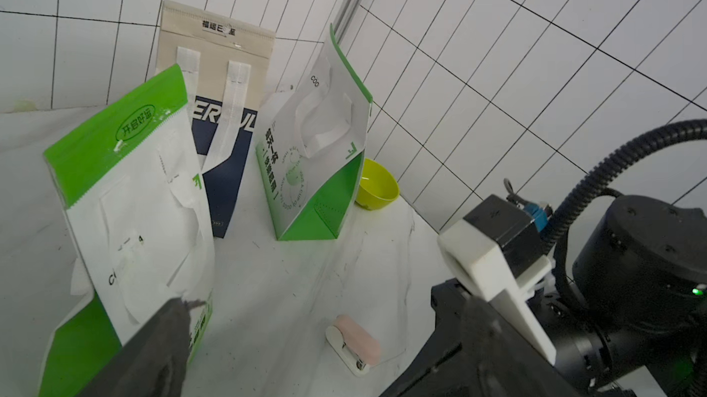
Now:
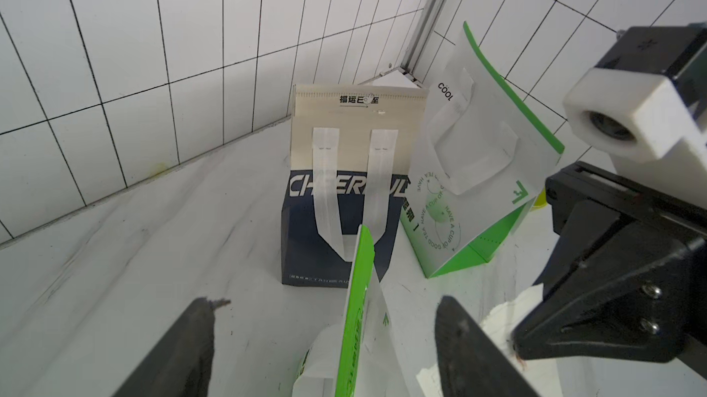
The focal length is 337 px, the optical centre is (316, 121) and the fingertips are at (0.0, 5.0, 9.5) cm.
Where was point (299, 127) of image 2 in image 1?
[164, 43]
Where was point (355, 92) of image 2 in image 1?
[216, 20]
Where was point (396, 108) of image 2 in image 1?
[250, 44]
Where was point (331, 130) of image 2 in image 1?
[193, 53]
